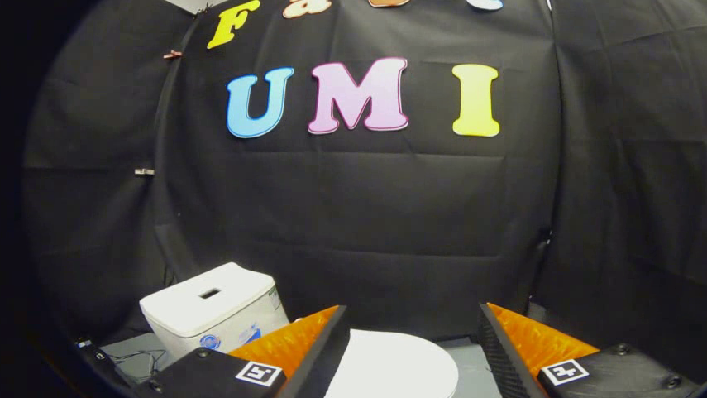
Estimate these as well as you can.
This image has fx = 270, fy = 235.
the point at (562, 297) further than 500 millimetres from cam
yes

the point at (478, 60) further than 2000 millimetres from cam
no

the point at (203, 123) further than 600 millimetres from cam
yes

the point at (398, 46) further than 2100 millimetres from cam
no

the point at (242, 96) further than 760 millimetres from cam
yes

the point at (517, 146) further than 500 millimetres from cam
yes

